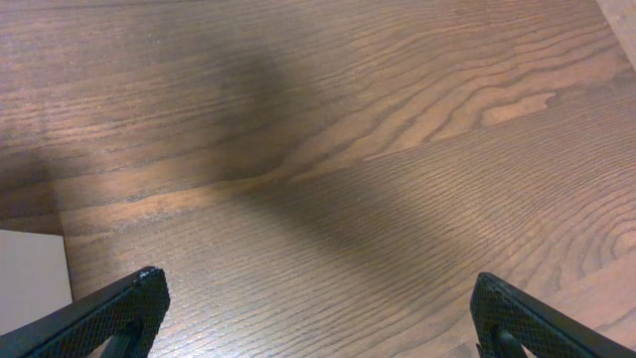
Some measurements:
| measured depth of point (322, 223) (cm) | 27.7 |
| point (541, 175) camera range (cm) | 34.6 |
| range point (399, 236) to point (322, 223) (cm) | 7.3 |
| Distance (point (541, 175), point (51, 291)) (cm) | 44.3 |
| point (591, 38) distance to camera (cm) | 42.4 |
